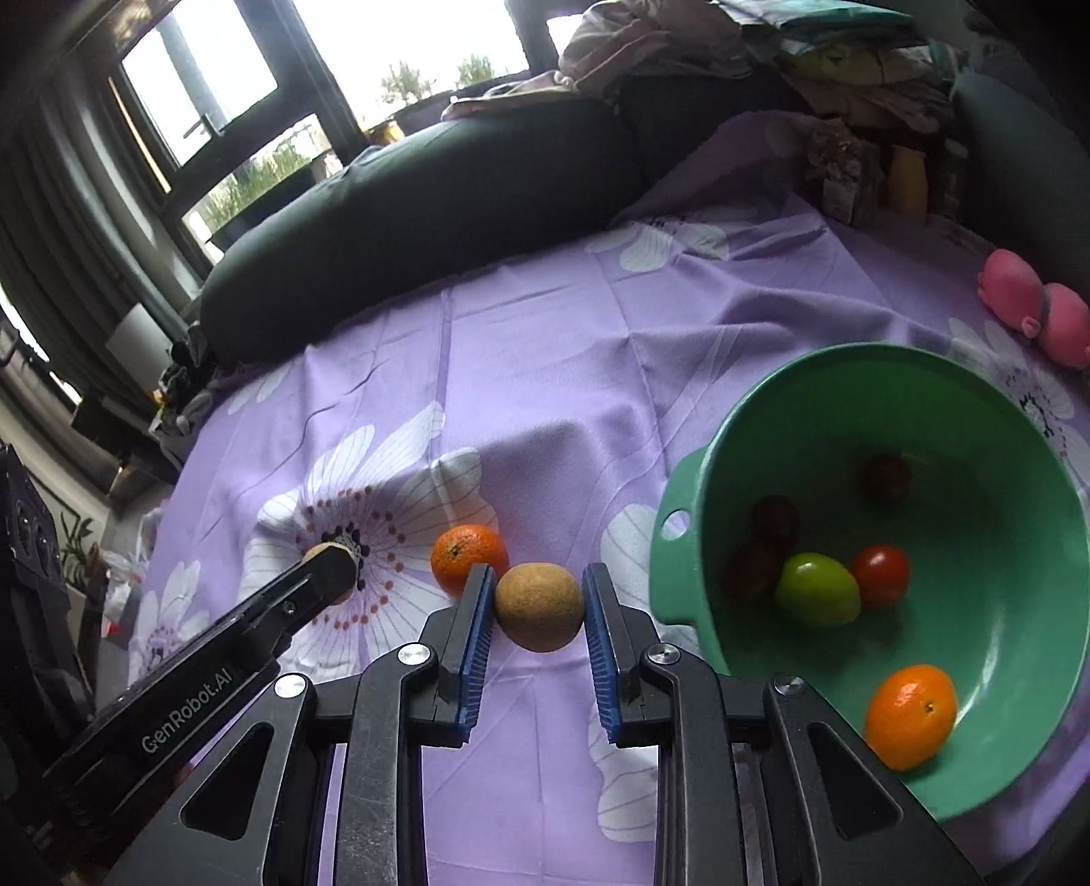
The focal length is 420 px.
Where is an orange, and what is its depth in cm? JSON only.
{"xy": [463, 546], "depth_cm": 21.6}
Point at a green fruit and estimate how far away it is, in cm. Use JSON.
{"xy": [815, 591], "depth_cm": 14.7}
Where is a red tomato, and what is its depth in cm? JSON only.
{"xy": [879, 570], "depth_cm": 14.1}
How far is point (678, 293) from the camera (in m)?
0.333
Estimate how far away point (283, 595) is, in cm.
10.6
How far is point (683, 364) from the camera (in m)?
0.277
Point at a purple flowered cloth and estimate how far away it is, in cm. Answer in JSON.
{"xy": [535, 398], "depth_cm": 30.5}
